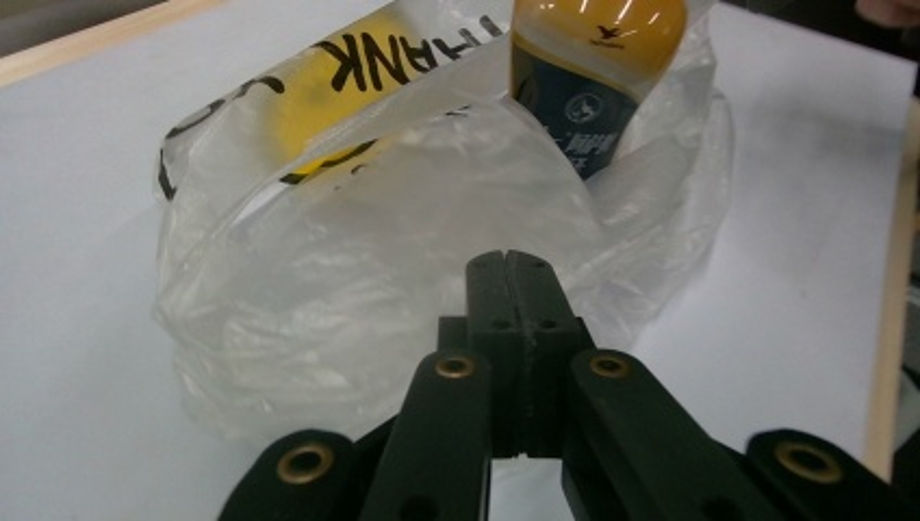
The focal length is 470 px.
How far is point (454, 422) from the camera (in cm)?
6.1
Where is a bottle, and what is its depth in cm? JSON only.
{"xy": [593, 46], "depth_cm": 15.0}
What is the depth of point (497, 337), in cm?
8.0
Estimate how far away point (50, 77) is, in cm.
30.5
